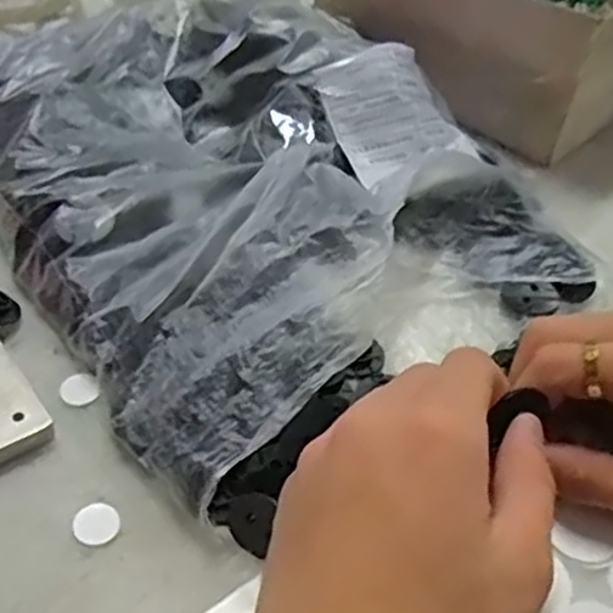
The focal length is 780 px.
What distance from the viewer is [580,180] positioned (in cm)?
46.8

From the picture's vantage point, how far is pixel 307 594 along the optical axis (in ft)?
0.648

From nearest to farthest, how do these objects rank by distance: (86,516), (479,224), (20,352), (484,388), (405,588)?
(405,588), (484,388), (86,516), (20,352), (479,224)

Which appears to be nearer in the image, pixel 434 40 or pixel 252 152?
pixel 252 152

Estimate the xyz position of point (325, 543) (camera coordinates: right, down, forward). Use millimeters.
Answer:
(5, 62, 205)

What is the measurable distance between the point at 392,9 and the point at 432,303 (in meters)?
0.215

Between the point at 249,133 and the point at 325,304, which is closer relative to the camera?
the point at 325,304

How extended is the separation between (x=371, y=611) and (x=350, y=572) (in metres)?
0.011

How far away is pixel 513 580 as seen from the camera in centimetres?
19.7

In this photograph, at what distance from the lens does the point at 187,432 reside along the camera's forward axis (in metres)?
0.283

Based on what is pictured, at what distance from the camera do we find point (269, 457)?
29.6 centimetres

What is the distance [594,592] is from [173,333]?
18.1 cm

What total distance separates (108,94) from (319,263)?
182mm

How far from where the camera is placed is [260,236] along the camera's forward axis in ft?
1.117

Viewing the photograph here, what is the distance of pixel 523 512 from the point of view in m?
0.216

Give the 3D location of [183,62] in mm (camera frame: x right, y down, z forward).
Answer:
(-74, -145, 463)

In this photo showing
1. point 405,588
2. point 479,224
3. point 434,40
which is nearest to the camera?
point 405,588

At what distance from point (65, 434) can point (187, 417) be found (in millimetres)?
54

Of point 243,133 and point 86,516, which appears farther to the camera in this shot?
point 243,133

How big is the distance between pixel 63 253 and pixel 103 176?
0.054 meters

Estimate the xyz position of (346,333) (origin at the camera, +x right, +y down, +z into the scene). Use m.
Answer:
(0.015, 0.010, 0.297)

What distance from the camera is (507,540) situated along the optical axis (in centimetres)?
20.4

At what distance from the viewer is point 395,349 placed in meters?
0.351
